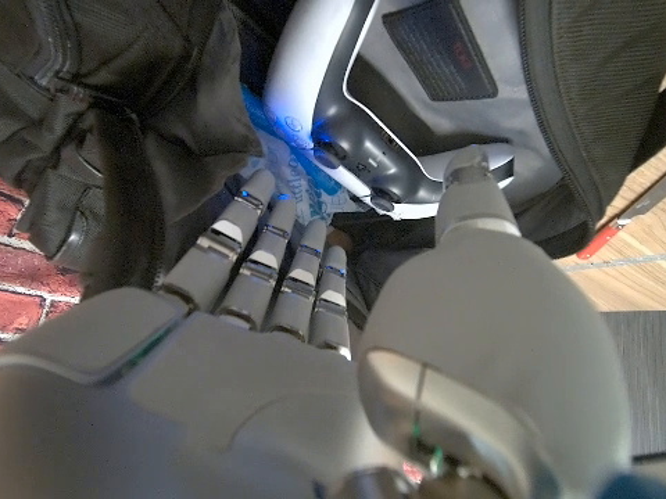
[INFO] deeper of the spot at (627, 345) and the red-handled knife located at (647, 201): spot at (627, 345)
